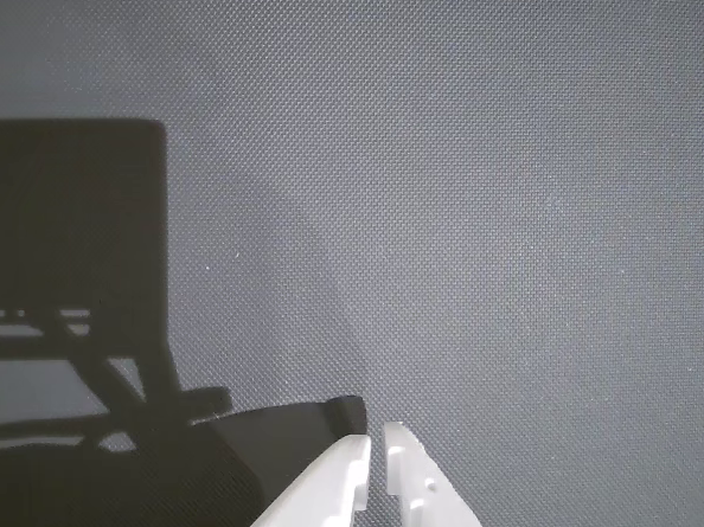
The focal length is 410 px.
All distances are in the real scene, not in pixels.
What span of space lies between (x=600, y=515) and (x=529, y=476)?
0.03 metres

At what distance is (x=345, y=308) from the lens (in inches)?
4.67

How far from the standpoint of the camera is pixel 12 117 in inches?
4.15

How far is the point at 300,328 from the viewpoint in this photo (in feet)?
0.38

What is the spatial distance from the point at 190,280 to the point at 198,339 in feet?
0.06

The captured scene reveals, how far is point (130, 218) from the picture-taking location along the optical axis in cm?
10.9

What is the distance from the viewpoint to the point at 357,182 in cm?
12.2

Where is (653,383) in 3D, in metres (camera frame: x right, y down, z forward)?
(0.092, 0.037, 0.131)

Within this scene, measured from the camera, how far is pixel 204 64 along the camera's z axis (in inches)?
4.58

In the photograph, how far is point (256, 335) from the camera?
113 millimetres

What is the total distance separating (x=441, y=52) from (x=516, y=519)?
5.52 inches

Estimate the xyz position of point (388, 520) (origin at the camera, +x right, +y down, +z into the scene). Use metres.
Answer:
(0.011, 0.075, 0.117)

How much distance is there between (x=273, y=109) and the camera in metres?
0.12

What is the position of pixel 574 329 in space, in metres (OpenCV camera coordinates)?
(0.066, 0.020, 0.129)

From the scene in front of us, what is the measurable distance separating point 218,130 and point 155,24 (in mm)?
33

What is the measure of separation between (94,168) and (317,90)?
0.07 metres

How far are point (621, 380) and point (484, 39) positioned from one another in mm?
111

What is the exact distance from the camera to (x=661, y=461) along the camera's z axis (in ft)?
0.43
